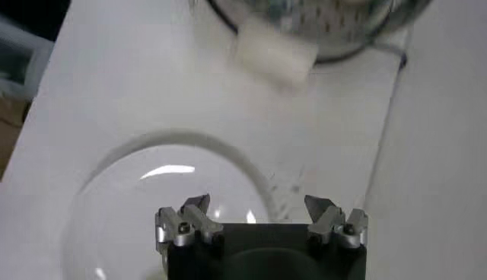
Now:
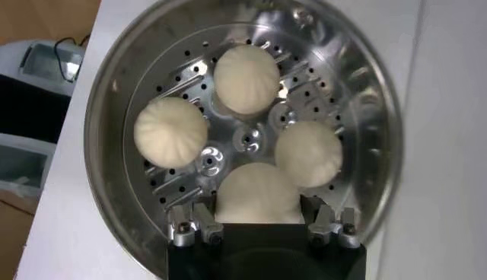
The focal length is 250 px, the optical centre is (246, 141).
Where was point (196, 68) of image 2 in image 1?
out of view
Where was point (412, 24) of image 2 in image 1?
out of view
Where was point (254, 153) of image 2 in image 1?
out of view
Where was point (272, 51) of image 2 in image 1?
out of view
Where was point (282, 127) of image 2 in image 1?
out of view
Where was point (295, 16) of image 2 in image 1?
out of view
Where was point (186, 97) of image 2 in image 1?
out of view
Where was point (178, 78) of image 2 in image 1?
out of view
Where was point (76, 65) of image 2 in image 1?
out of view
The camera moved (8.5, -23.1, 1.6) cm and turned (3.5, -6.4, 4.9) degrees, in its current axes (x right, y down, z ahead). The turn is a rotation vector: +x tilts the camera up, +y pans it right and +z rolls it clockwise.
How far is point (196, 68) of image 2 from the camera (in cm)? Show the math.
Same point in image 1: out of view, so can't triangulate
Depth by eye ≈ 29.7 cm
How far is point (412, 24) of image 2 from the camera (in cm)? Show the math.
Same point in image 1: out of view, so can't triangulate
Depth by eye ≈ 50.0 cm
